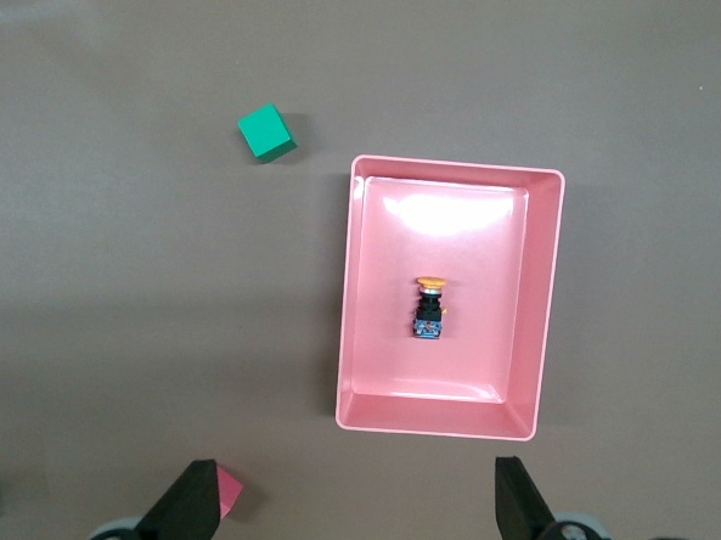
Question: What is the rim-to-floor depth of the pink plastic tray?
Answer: Roughly 0.09m

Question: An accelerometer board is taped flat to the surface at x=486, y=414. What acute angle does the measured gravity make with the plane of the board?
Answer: Roughly 5°

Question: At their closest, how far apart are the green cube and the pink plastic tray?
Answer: Roughly 0.09m

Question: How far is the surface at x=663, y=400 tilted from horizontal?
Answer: Roughly 0°

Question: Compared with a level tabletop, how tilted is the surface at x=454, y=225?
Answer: Roughly 1°

